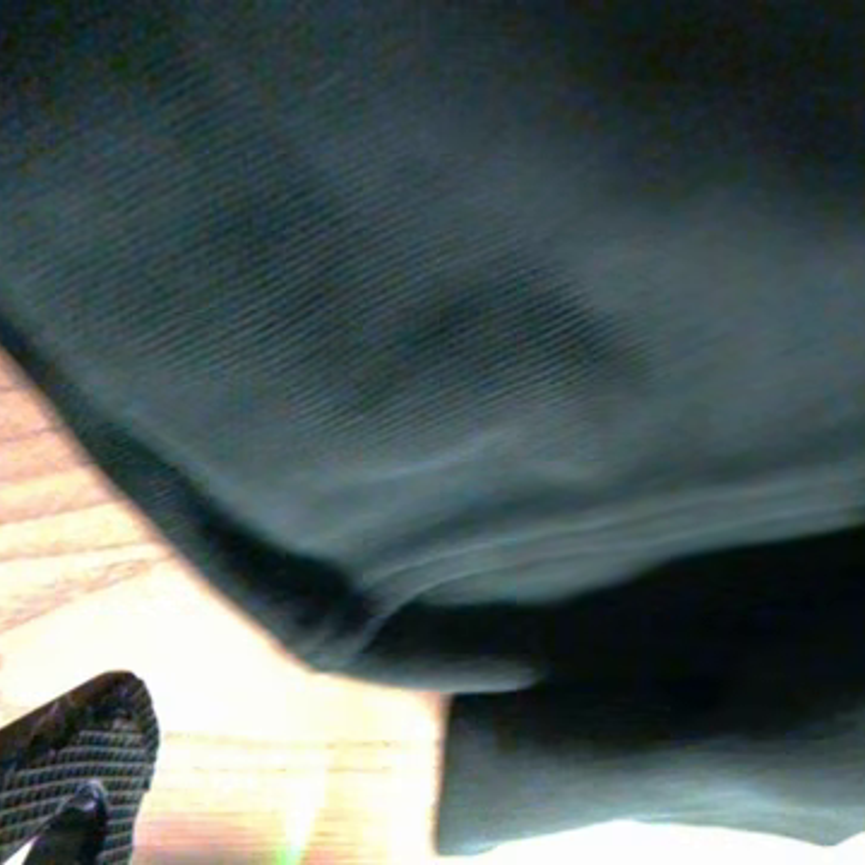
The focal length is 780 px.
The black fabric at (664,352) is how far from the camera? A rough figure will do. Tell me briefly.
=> The camera is 9 cm from the black fabric at (664,352).
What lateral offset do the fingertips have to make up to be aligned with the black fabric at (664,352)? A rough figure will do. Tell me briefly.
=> 2 cm to the right.
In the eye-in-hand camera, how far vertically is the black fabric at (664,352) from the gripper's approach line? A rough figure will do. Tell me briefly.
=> A correction of 4 cm up.
